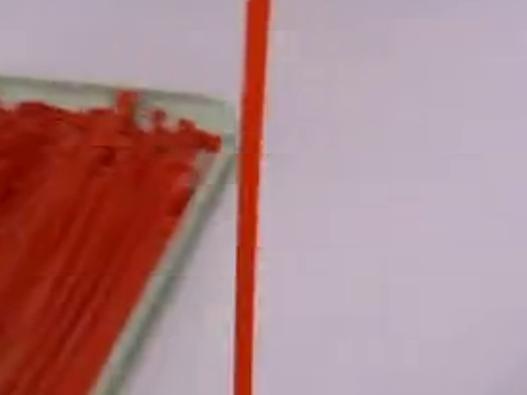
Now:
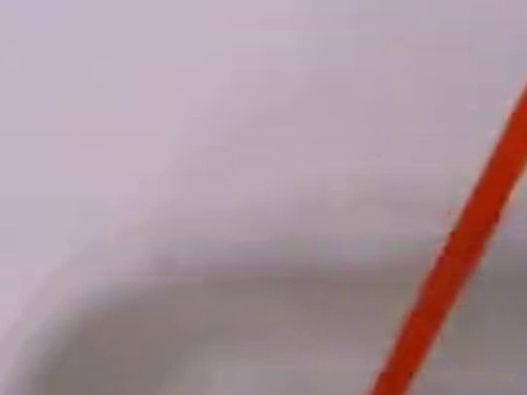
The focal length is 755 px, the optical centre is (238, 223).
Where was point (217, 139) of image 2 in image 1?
out of view
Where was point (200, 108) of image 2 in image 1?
[523, 344]
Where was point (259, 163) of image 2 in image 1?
out of view
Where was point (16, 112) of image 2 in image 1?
[383, 307]
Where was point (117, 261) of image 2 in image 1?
out of view
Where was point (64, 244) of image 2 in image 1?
out of view
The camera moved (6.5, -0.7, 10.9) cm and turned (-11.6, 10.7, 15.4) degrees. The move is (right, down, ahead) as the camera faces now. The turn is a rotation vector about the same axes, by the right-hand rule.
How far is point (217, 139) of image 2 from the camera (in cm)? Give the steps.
In image 1: out of view, so can't triangulate
Depth: about 19.4 cm
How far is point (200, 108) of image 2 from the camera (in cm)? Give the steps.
In image 1: (523, 344)
Lens distortion: small
With the camera's turn undone = (523, 344) rotated by (11.6, -10.7, -15.4) degrees = (372, 132)
Disparity in x = 372 - 200 = 172 px
Pixels from centre = 372 - 238 = 134 px
Depth = (focal length * move right - pixels from centre * move ahead) / disparity = (755 * 6.5 - 134 * 10.9) / 172 = (4907.5 - 1460.6) / 172 = 3446.9 / 172 = 20.0 cm
